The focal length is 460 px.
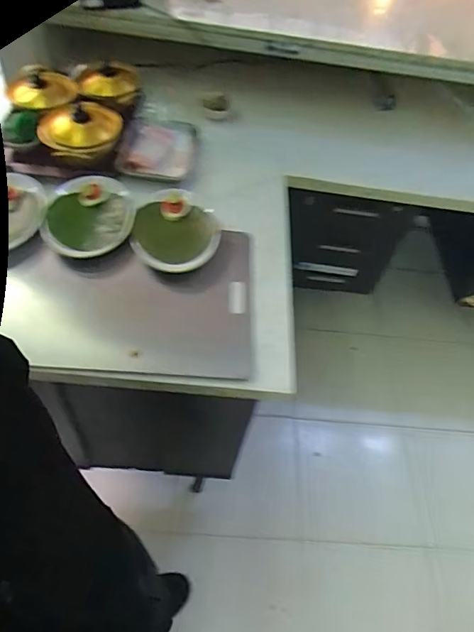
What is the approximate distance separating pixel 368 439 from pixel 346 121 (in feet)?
3.572

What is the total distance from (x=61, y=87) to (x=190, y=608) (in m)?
1.447

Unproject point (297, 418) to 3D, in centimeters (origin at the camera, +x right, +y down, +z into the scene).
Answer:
(21.6, 36.5, 162.3)

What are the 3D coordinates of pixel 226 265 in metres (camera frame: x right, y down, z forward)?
(-0.026, -0.118, 1.071)

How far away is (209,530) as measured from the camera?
4.479 feet

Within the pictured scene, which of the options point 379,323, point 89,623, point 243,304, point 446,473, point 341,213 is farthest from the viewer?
point 379,323

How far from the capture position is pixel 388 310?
1984 millimetres

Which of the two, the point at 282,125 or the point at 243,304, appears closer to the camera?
the point at 243,304

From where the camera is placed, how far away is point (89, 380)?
0.817m

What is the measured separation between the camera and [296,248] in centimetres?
153.3

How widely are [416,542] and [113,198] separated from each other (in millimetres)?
1353

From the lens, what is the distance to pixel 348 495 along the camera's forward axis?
1.513m

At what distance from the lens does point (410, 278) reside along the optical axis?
1.965m

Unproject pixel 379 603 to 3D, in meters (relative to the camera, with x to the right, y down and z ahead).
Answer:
(0.403, 0.815, 1.291)

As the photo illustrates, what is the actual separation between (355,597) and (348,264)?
102.6 cm

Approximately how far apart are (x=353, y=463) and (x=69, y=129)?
133.0cm

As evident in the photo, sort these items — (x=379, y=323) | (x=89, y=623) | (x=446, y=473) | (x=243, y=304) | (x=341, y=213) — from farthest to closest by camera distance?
(x=379, y=323) > (x=446, y=473) > (x=341, y=213) > (x=243, y=304) > (x=89, y=623)

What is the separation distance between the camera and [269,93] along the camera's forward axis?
1.402m

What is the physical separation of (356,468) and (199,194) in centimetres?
105.8

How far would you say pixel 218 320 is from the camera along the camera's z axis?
930 mm

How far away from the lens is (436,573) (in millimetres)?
1378

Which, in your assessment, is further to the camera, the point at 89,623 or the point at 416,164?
the point at 416,164
